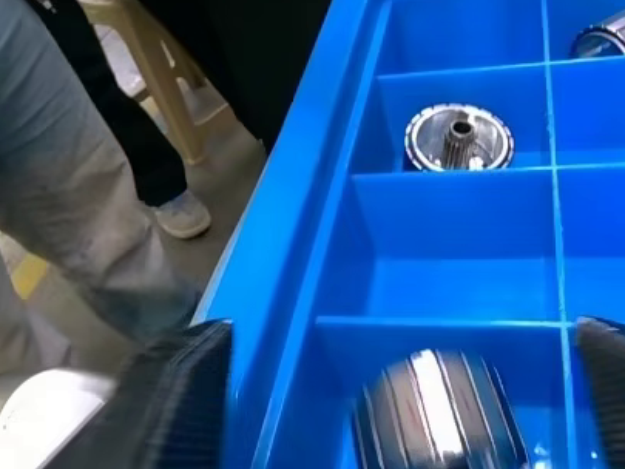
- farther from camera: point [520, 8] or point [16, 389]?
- point [16, 389]
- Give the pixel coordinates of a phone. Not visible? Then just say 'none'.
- none
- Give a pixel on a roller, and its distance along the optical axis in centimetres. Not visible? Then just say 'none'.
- [440, 437], 12.2 cm
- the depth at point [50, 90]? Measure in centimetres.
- 73.2 cm
